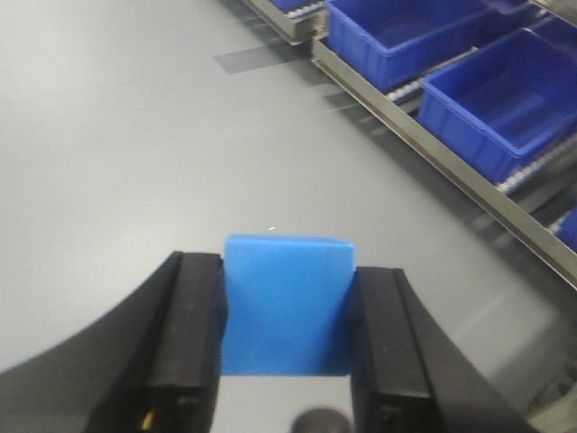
Q: What is the distance between the camera and the light blue block seen at (287,302) (m)?
A: 0.13
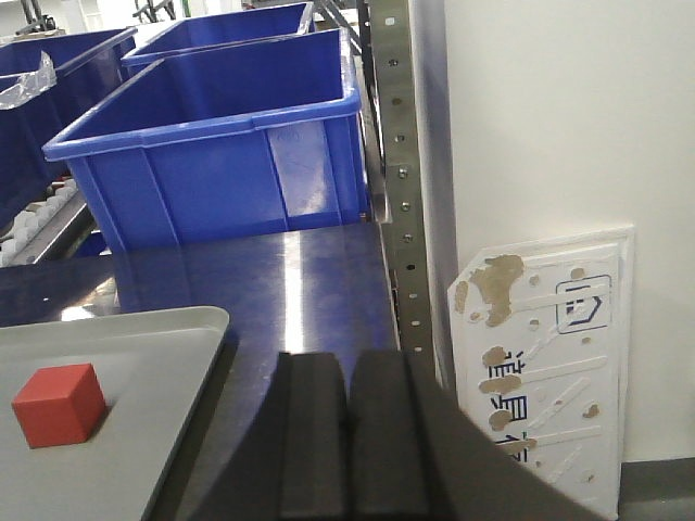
Q: What is the distance between the camera and the shelf seen at (395,164) (m)?
A: 0.72
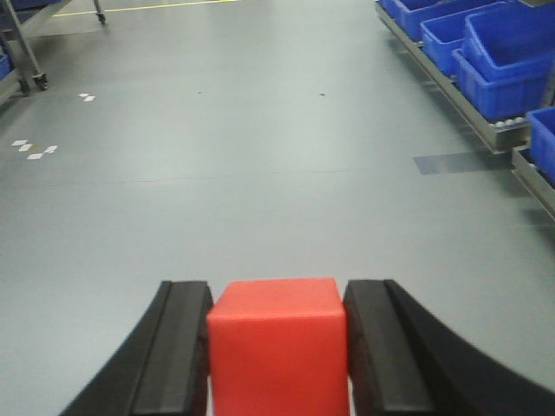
Q: What is the distance between the camera and the red block seen at (278,346) (m)?
A: 0.10
